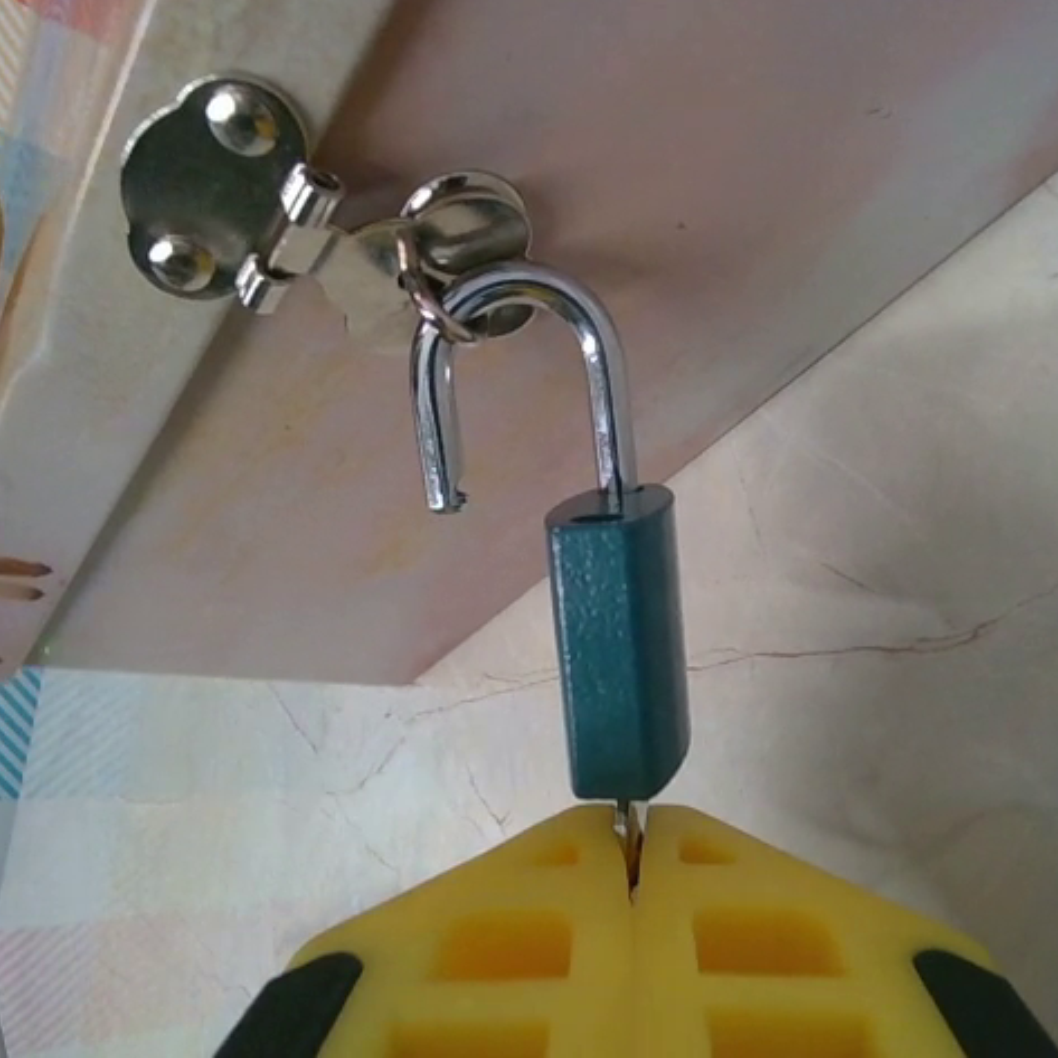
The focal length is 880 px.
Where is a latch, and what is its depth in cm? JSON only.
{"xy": [231, 213], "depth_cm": 7.0}
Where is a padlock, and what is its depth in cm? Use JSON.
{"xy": [613, 533], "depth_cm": 7.7}
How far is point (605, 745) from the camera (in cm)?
7.9
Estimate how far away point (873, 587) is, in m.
0.107
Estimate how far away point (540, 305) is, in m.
0.083
